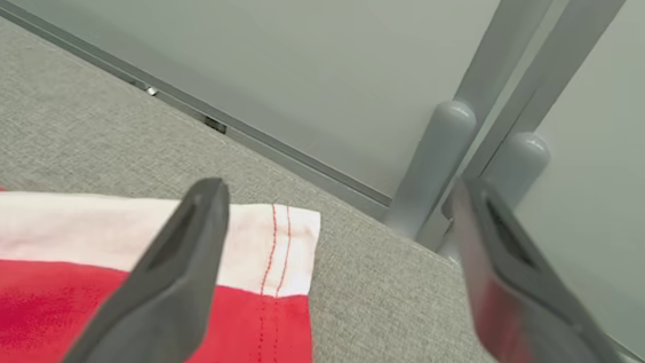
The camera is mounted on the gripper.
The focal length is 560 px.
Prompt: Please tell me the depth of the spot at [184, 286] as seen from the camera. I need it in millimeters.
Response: 81

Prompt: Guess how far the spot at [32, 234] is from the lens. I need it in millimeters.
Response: 199

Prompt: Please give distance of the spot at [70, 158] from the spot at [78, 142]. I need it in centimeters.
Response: 1.0

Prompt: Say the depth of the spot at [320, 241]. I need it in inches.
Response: 9.4

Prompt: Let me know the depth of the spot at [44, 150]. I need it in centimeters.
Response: 23.1

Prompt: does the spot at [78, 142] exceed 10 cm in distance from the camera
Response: Yes.

